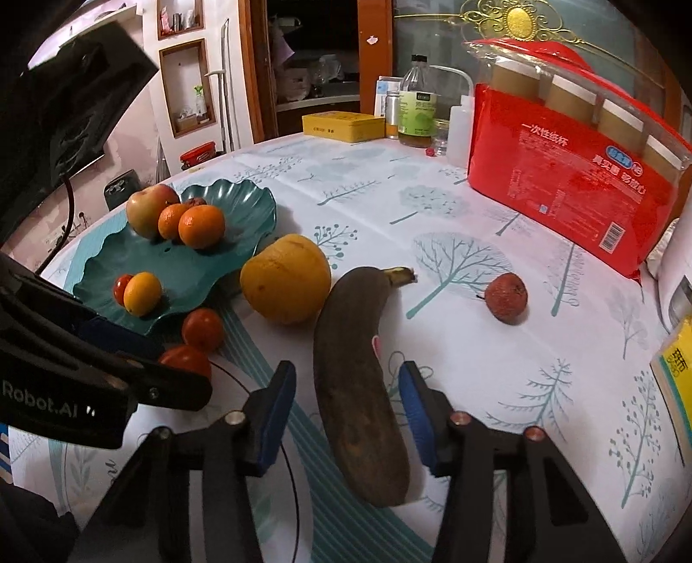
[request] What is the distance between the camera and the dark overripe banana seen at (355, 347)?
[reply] approx. 12.1 centimeters
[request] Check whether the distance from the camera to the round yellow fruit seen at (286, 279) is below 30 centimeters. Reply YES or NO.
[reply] YES
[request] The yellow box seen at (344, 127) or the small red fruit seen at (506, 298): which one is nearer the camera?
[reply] the small red fruit
